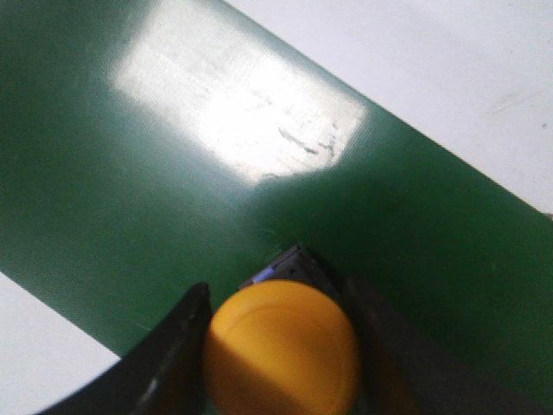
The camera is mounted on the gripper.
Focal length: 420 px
The point at (x=111, y=182) from the point at (x=220, y=376), distance (cm)? Format: JSON
Answer: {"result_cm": 11.4}
Need to know how much deeper the point at (x=379, y=231) is than the point at (x=220, y=376). Give it in cm. Format: JSON
Answer: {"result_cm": 8.1}
Estimate the distance that separates the point at (x=497, y=234) and the point at (x=273, y=111). Give it in cm. Format: JSON
Answer: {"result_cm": 10.2}
Which is further into the scene, the point at (x=111, y=182) or the point at (x=40, y=367)? Format: JSON
Answer: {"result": "point at (x=40, y=367)"}
How far into the scene is the point at (x=497, y=234), counting from the camera (cm)? Format: JSON
Answer: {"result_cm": 17.0}
How far is the point at (x=247, y=32) located from the point at (x=379, y=231) (cm)? Format: JSON
Answer: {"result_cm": 9.8}
Distance of the point at (x=247, y=32) from the lens (cm)? Format: JSON
Answer: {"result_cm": 17.5}
